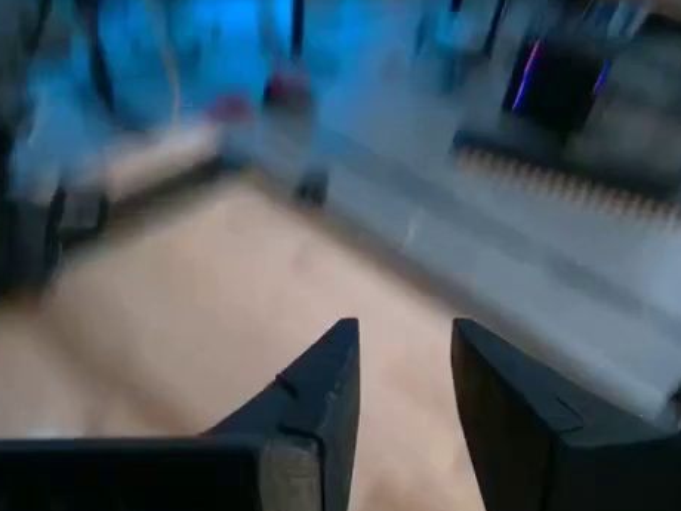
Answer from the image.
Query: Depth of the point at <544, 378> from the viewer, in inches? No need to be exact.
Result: The point at <544, 378> has a depth from the camera of 3 in.
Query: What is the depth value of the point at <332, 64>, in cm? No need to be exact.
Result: From where the picture was taken, the point at <332, 64> is about 346 cm away.
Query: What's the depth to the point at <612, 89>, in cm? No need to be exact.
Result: The camera sees the point at <612, 89> at a depth of 319 cm.
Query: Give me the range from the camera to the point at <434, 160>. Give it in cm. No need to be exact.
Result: In camera coordinates, the point at <434, 160> has a depth of 262 cm.
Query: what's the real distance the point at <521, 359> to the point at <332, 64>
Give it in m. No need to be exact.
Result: The real-world distance between the point at <521, 359> and the point at <332, 64> is approximately 3.66 m.
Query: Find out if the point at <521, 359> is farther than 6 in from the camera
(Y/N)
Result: N
